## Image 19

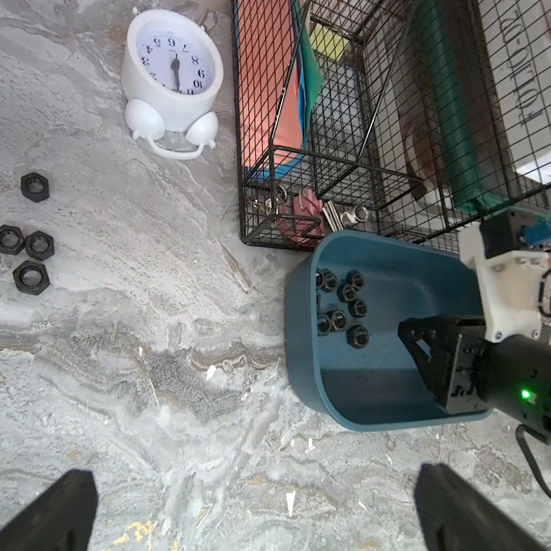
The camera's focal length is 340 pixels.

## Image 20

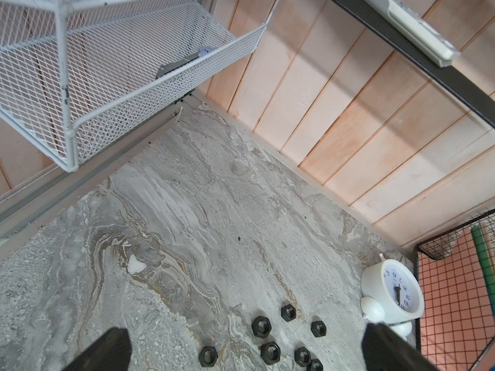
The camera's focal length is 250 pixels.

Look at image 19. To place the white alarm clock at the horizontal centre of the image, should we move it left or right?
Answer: Right
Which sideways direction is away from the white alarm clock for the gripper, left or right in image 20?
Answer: Left
